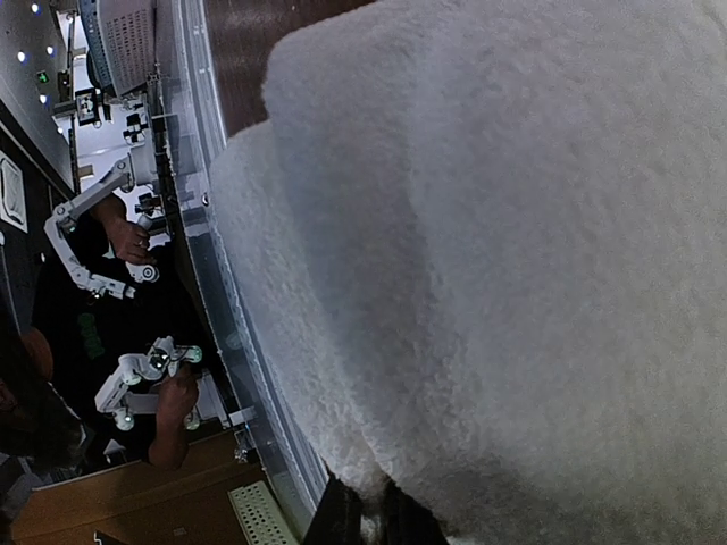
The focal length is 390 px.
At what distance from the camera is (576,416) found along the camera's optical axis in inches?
1.82

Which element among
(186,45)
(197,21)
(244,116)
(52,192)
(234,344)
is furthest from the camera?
(52,192)

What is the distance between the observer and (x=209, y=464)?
87.27 inches

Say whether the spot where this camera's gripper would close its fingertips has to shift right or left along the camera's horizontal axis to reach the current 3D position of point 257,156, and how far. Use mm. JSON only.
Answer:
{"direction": "left", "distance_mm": 28}

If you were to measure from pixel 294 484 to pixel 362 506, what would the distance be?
318mm

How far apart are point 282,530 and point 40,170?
3352mm

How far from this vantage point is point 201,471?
217.1 centimetres

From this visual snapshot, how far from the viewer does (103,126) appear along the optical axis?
108.37 inches

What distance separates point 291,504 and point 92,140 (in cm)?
358.7

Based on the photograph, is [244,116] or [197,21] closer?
[244,116]

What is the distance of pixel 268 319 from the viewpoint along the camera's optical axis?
0.296ft

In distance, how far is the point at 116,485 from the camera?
1.93 m

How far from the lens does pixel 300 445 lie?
0.24 metres

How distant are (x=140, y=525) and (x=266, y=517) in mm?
2061

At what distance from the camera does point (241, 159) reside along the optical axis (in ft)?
0.28

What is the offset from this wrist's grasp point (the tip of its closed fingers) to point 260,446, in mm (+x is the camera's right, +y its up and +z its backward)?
(-175, -227, -463)

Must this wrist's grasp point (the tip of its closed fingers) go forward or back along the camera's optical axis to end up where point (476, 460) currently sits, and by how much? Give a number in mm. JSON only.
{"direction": "back", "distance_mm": 30}

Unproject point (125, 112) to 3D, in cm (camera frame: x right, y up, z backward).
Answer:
(-219.5, 141.6, -279.3)

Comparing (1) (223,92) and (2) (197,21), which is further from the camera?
(2) (197,21)

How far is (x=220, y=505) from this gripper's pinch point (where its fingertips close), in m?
2.64

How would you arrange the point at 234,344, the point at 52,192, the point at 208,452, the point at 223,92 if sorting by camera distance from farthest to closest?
the point at 52,192
the point at 208,452
the point at 234,344
the point at 223,92

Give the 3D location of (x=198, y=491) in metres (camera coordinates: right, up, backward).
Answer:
(-1.138, -1.471, -2.101)

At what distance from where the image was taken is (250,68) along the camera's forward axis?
0.13m

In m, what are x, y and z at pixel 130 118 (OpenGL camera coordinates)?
(-2.176, 1.379, -2.855)

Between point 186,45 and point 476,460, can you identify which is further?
point 186,45

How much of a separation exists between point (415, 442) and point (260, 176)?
0.07 meters

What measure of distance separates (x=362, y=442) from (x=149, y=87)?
84.9 cm
